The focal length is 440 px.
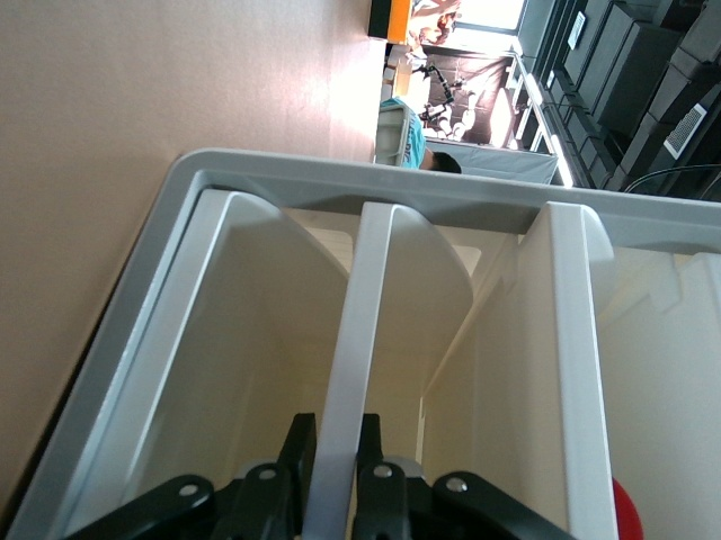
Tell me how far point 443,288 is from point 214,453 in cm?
15.1

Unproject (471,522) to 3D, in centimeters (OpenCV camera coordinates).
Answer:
(2.4, 5.6, 9.7)

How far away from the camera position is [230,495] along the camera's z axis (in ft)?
0.375

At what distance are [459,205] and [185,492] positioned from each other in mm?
136

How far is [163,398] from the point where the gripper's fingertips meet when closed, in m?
0.064

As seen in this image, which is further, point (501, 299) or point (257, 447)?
point (257, 447)

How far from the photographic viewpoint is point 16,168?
105mm

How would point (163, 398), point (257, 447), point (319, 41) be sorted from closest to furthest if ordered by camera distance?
point (163, 398) < point (257, 447) < point (319, 41)

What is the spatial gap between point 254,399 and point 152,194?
0.163m

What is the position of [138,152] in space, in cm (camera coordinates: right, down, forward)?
(-8.0, -4.3, 15.3)

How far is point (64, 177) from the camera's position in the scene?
12.1cm

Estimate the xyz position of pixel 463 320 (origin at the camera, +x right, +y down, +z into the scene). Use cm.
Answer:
(5.9, 2.7, 25.8)

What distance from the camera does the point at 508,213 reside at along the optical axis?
0.575 feet

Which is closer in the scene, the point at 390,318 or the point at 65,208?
the point at 65,208

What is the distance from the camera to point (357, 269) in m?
0.161

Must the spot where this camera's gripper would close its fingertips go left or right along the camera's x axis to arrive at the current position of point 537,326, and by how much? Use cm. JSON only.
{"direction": "right", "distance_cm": 7.1}

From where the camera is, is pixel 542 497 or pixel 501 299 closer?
pixel 542 497

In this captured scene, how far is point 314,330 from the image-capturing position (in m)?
0.302

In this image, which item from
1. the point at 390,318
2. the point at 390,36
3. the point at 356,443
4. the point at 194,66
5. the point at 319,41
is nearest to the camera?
the point at 356,443

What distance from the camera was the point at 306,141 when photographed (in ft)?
1.384

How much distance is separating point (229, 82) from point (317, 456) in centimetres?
18.5

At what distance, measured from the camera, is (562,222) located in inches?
6.21

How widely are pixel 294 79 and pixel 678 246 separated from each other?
0.283m

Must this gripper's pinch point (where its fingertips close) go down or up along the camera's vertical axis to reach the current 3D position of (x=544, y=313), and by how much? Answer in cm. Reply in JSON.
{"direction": "up", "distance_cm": 4.9}

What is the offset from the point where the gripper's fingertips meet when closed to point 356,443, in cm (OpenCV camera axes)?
(0.8, -1.1, -3.3)

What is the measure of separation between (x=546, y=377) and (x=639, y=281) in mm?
99

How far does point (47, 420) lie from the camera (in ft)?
0.424
